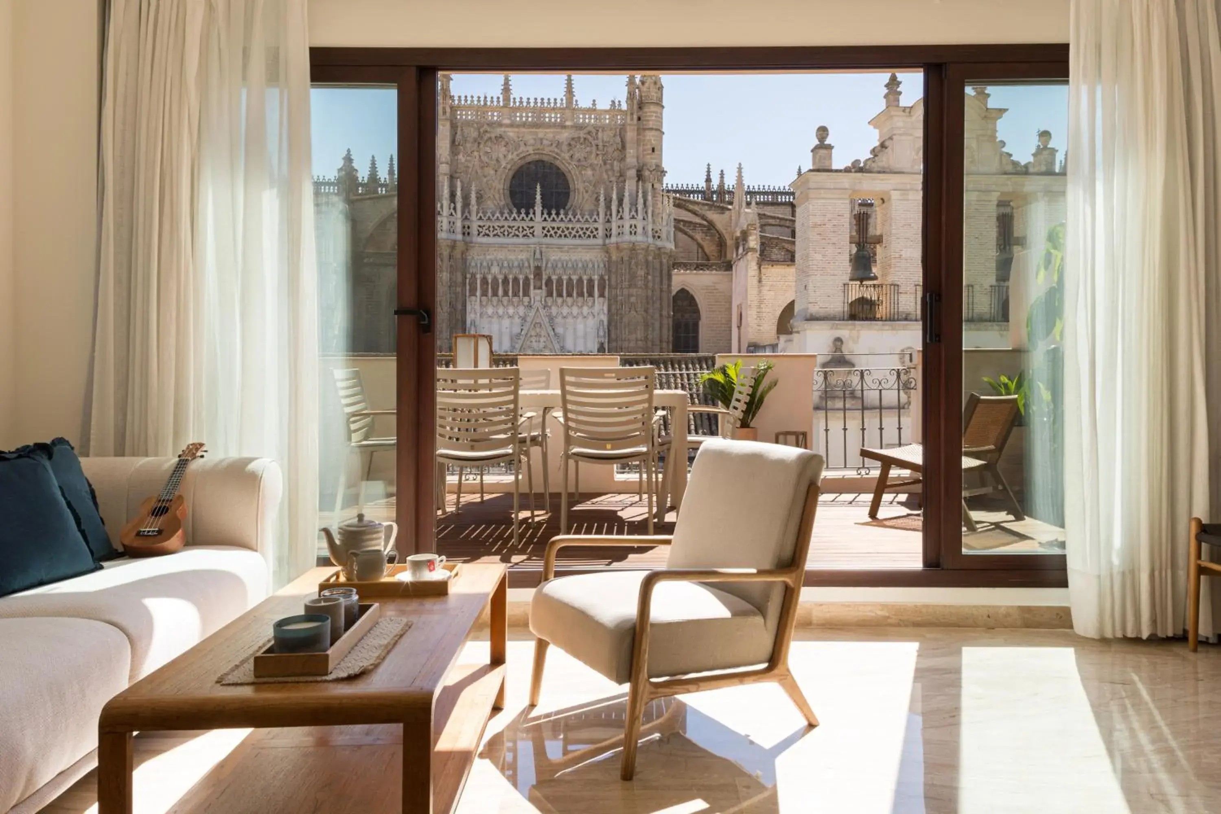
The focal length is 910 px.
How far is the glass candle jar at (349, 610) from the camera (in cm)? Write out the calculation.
Opposite edges: (323, 589), (350, 627)
Actual size ≈ 9.6 cm
Apparent size = √((350 - 323)² + (627 - 589)²) = 47 px
Depth = focal length × actual size / apparent size = 910 × 9.6 / 47 = 185.9 cm
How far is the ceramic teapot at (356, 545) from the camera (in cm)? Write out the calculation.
Opposite edges: (319, 530), (397, 530)
Actual size ≈ 19.5 cm
Apparent size = 397 - 319 = 78 px
Depth = focal length × actual size / apparent size = 910 × 19.5 / 78 = 227.5 cm
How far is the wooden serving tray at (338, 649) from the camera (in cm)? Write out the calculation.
Opposite edges: (253, 674), (378, 621)
Actual size ≈ 23.5 cm
Apparent size = √((378 - 253)² + (674 - 621)²) = 136 px
Depth = focal length × actual size / apparent size = 910 × 23.5 / 136 = 157.2 cm
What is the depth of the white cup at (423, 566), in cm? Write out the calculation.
Opposite edges: (406, 560), (444, 560)
Actual size ≈ 9.5 cm
Apparent size = 444 - 406 = 38 px
Depth = focal length × actual size / apparent size = 910 × 9.5 / 38 = 227.5 cm
